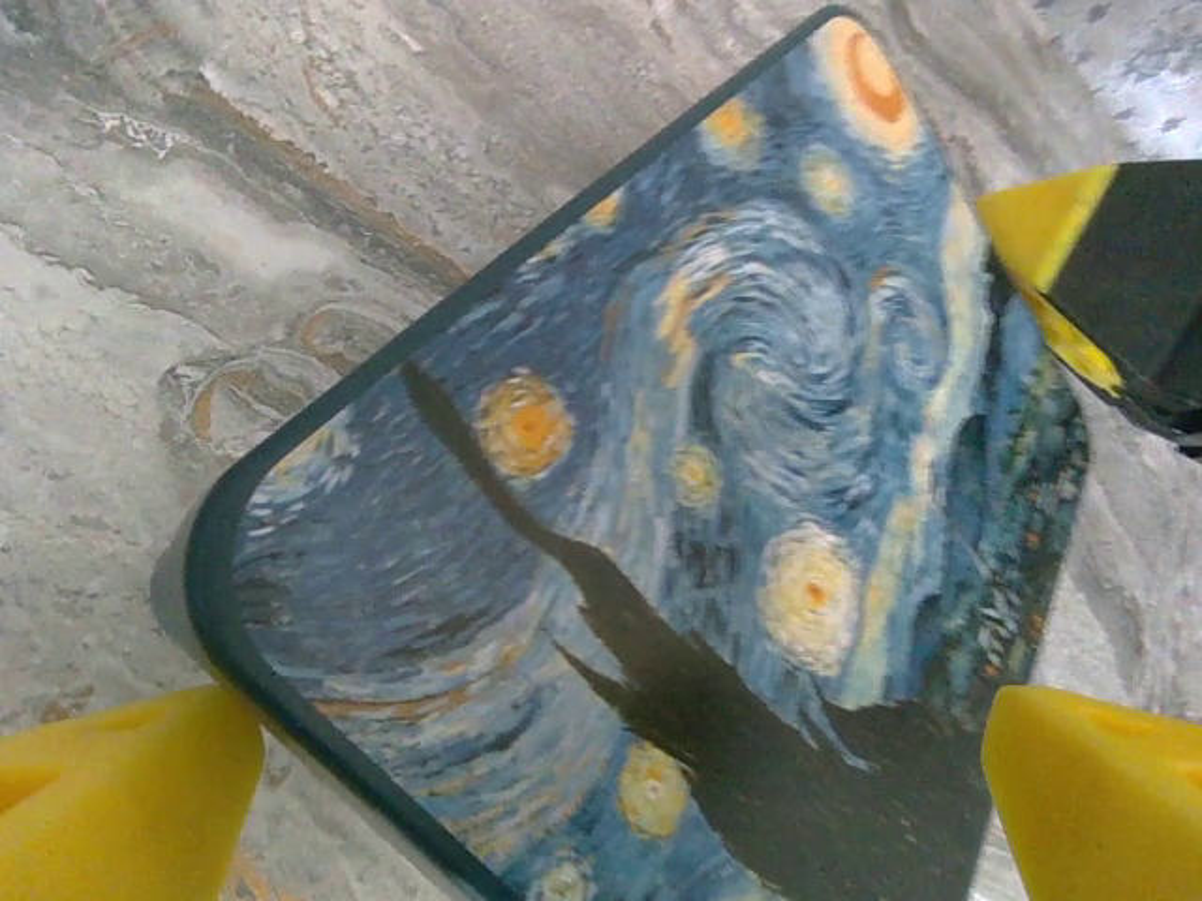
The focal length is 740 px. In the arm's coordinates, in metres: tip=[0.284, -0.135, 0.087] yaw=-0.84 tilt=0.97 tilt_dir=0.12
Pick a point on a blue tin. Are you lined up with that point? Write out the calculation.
Blue tin: pixel (637, 487)
Spot straight below the gripper: (612, 723)
Gap right in the image ≈ -0.001 m
Gap up in the image ≈ 0.030 m
Image right, in the arm's axes = (cos(yaw), sin(yaw)) = (cos(-0.84), sin(-0.84)) = (0.667, -0.745)
Image up, in the arm's axes = (-sin(yaw), cos(yaw)) = (0.745, 0.667)
Move = gap right × image right + gap up × image up = -0.001 × (0.667, -0.745) + 0.030 × (0.745, 0.667) = (0.022, 0.021) m
New position = tip + move = (0.284, -0.135) + (0.022, 0.021) = (0.306, -0.114) m
Distance to move = √(0.022² + 0.021²) = 0.030 m
Lined up (within 0.02 m)? 0.030 ≥ 0.02, so no
